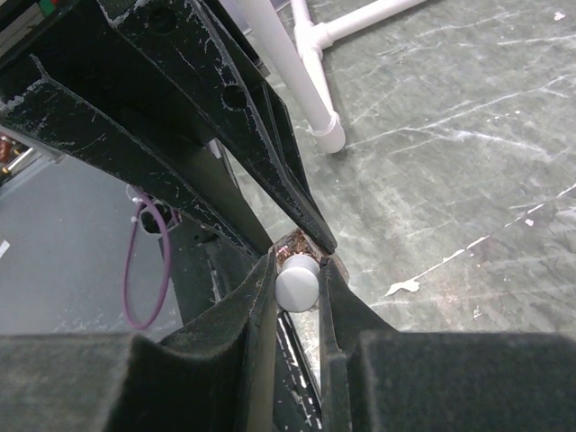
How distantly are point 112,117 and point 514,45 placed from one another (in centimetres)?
47.4

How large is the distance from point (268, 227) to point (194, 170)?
1.076ft

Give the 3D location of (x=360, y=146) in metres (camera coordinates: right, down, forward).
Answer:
(0.089, -0.085, 0.472)

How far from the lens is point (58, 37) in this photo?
111 millimetres

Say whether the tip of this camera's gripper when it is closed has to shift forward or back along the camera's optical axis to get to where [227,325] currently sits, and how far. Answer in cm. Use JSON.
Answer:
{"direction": "back", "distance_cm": 6.6}

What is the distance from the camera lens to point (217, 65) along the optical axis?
12.3 cm

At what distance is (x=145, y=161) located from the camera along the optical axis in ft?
0.46

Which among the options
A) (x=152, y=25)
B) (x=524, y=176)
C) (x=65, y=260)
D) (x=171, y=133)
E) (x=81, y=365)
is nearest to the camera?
(x=81, y=365)

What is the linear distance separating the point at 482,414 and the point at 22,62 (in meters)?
0.13

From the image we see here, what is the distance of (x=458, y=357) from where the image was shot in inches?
1.24

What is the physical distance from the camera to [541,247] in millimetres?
341

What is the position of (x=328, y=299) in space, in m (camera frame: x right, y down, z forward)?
(0.010, 0.021, 0.098)

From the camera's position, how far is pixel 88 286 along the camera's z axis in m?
0.58

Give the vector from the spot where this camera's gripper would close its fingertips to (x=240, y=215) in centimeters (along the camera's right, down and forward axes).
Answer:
(-2.5, -1.8, 2.5)

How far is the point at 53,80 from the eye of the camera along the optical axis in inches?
4.32

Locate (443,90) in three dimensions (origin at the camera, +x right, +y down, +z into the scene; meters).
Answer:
(0.185, -0.150, 0.452)

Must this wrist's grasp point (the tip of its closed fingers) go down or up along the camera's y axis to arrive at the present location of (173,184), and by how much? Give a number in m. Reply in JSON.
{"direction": "up", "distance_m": 0.030}

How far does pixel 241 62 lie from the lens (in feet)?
0.50

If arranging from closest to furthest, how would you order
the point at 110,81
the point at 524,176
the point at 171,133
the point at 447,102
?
the point at 110,81 → the point at 171,133 → the point at 524,176 → the point at 447,102

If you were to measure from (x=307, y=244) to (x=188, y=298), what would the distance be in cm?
35.7

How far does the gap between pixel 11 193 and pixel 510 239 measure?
85.7 cm

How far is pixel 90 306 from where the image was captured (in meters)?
0.56

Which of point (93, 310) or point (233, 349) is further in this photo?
point (93, 310)

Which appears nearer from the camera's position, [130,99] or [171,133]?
[130,99]

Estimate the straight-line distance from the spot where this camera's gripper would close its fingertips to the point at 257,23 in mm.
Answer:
250

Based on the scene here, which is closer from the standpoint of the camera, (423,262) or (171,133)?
(171,133)

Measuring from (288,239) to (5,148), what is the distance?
35.23 inches
